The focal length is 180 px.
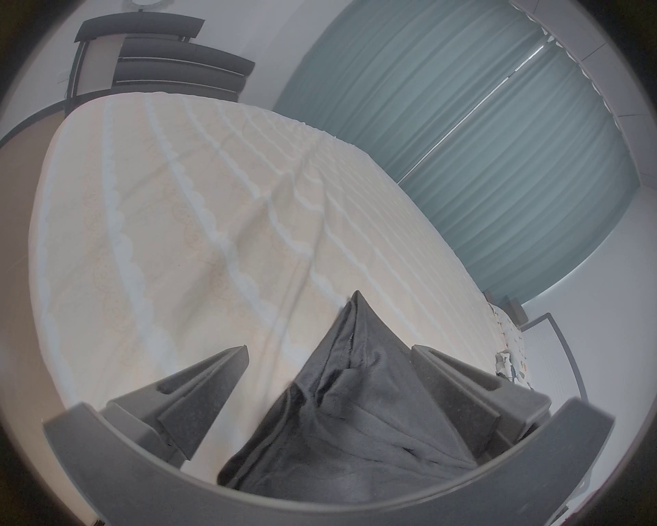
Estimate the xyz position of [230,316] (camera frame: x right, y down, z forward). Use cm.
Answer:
(-7.2, 3.9, 11.7)

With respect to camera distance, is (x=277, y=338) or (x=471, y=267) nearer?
(x=277, y=338)

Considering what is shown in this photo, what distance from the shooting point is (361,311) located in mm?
188

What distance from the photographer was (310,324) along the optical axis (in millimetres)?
157

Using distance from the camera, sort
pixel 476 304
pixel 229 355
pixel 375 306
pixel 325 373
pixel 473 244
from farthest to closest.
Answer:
pixel 473 244, pixel 476 304, pixel 375 306, pixel 325 373, pixel 229 355

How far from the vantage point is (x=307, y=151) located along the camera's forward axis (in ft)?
1.237

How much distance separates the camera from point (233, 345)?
108mm

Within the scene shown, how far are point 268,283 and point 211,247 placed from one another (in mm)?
58

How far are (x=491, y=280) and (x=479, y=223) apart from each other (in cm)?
56.6

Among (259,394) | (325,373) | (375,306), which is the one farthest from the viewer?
(375,306)

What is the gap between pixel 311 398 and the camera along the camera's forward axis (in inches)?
4.41

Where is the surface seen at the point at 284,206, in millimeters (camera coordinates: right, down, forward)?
(-57, -75, 225)

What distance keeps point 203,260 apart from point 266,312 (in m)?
0.067

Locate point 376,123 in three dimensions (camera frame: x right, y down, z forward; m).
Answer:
(0.406, -1.185, 1.229)

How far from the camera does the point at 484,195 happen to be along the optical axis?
3.421 feet

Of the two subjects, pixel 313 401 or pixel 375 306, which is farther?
pixel 375 306

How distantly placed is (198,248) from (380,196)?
580mm

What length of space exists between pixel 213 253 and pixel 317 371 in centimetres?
12.9

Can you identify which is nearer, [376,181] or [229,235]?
[229,235]

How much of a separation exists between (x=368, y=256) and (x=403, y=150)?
4.645 feet

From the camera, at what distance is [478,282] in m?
1.342

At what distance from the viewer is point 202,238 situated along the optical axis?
0.133 meters

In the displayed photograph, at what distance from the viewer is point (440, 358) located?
0.237 ft
